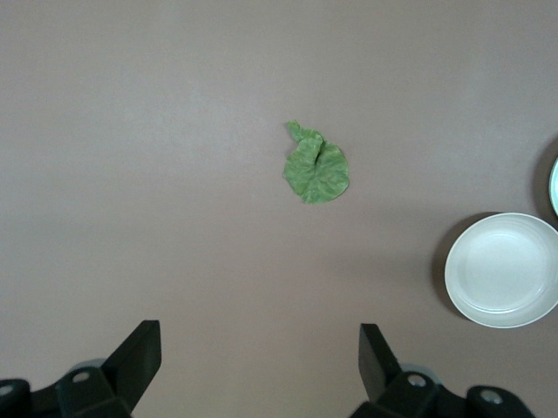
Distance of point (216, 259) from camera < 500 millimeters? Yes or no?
No
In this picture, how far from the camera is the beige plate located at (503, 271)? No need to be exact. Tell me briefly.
It's 571 millimeters away.
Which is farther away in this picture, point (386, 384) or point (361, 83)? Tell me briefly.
Looks like point (361, 83).
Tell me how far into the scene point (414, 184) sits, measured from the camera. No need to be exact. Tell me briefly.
That's 572 millimeters.
